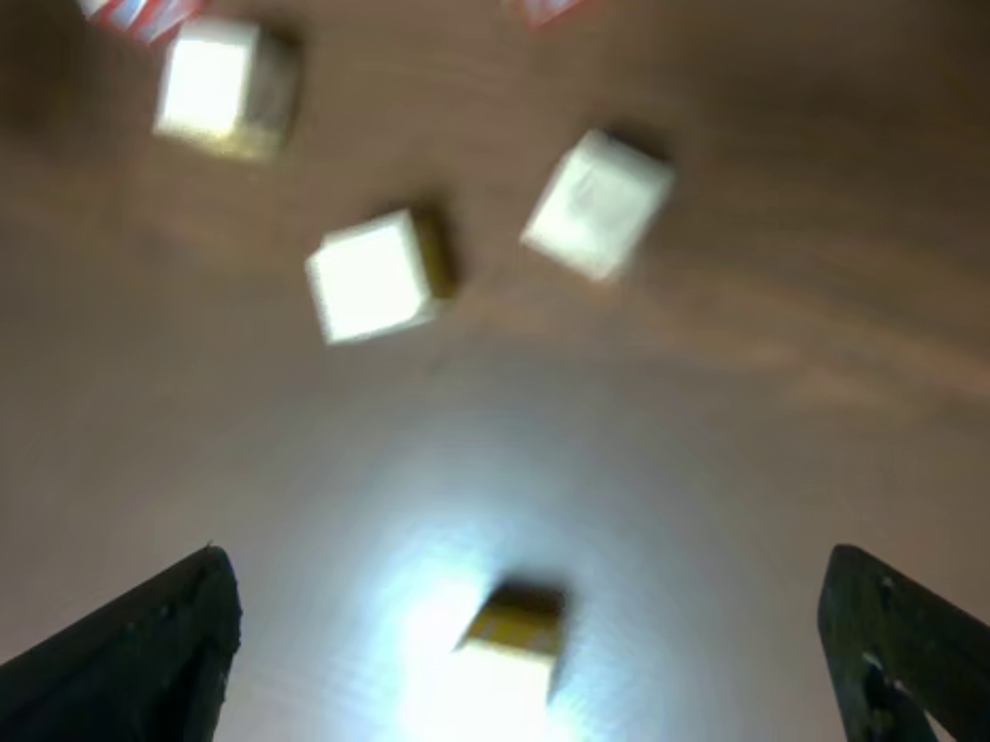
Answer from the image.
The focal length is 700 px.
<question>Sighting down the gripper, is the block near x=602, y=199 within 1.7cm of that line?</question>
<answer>no</answer>
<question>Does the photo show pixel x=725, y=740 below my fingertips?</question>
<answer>yes</answer>
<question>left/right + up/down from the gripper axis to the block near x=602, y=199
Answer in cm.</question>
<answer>right by 2.4 and up by 2.8</answer>
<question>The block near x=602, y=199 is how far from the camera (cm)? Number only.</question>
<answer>20.6</answer>
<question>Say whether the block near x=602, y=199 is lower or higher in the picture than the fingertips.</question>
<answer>higher</answer>
